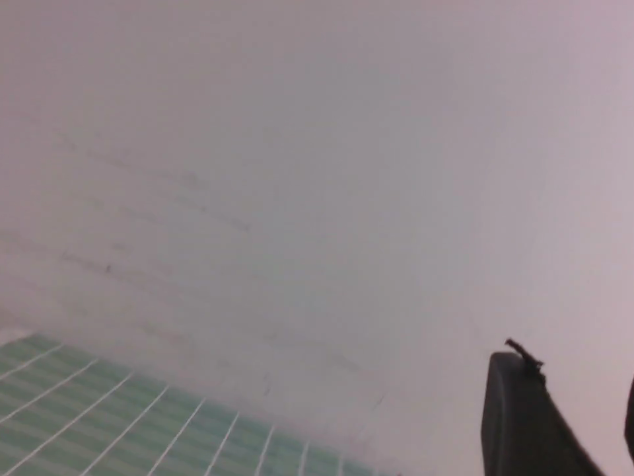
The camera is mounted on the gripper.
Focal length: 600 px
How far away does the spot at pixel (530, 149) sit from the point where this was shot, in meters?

0.622 m.

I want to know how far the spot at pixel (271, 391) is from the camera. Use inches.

28.1 in.

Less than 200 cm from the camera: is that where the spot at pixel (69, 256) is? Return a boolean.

True

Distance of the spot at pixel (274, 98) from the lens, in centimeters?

63.4 cm.

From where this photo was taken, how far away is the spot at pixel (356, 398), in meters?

0.709 m.

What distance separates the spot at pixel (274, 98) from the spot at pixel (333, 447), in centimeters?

41.6 cm.

